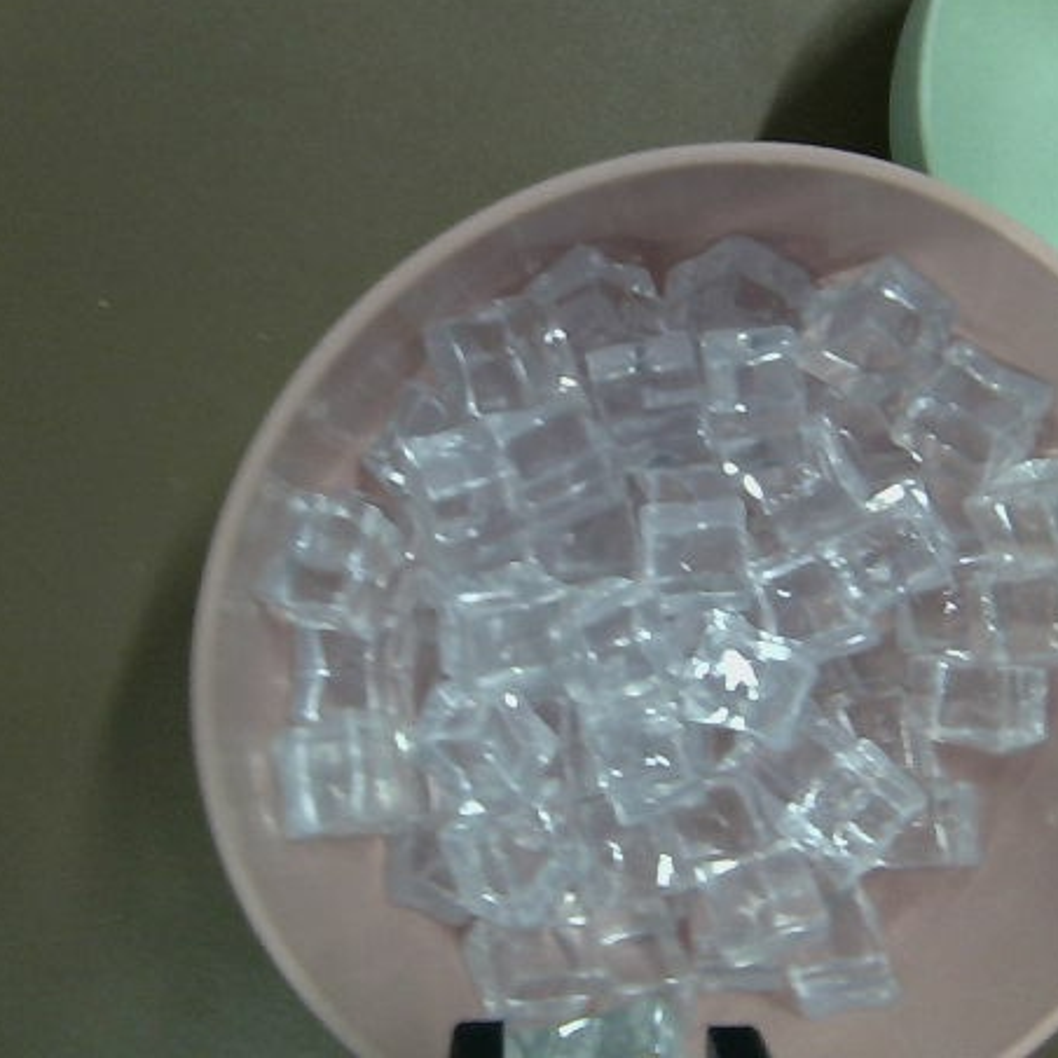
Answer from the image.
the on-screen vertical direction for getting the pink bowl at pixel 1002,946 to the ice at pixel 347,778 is up
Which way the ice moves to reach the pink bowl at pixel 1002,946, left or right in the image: right.
